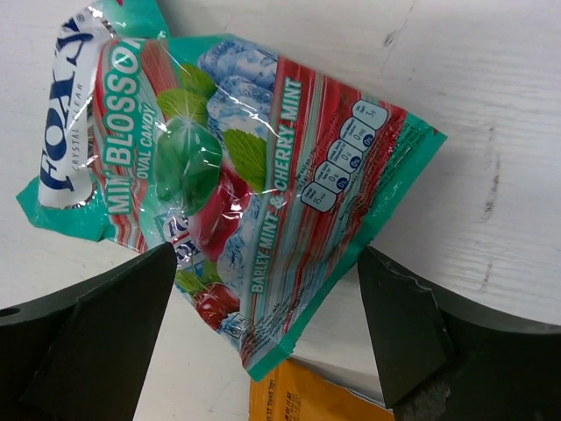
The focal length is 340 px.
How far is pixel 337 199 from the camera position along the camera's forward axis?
12.2 centimetres

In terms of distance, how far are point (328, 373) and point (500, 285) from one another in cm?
9.3

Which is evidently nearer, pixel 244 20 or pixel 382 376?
pixel 382 376

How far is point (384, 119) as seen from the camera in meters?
0.114

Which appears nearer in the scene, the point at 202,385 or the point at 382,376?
the point at 382,376

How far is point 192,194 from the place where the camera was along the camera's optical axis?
0.465 ft

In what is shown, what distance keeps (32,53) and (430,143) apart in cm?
20.1

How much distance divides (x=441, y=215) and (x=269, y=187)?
0.231ft

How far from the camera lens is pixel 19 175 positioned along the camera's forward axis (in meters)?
0.210

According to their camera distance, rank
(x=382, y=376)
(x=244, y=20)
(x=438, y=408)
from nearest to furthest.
(x=438, y=408), (x=382, y=376), (x=244, y=20)

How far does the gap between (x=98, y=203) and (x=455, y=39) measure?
0.162 metres

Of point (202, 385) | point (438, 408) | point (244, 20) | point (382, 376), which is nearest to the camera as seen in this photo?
point (438, 408)

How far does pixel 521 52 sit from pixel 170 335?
21.7cm

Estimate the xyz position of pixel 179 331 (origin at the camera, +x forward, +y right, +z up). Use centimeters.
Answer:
(20.5, -6.1, -6.9)

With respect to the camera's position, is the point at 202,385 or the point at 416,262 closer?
the point at 416,262

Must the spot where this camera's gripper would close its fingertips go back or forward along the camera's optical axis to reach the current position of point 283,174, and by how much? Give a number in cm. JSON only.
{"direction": "back", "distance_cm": 2.9}

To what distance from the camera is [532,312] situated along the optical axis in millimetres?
137

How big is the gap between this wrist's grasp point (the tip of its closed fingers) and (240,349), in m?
0.049

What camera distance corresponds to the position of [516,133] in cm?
12.1

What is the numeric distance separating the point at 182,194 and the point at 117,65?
0.173 feet

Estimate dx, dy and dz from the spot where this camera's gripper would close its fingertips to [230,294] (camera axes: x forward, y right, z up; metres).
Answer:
(0.000, -0.015, -0.018)

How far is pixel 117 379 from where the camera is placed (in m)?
0.098

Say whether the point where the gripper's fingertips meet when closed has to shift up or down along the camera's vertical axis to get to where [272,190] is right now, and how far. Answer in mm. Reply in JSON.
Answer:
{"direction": "up", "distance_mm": 26}

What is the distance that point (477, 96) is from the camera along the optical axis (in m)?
0.121

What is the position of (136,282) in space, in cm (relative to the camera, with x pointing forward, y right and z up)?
(10.9, -4.6, -2.1)

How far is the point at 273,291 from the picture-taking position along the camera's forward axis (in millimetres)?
145

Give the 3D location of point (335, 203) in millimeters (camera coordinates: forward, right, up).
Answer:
(122, 19, 5)
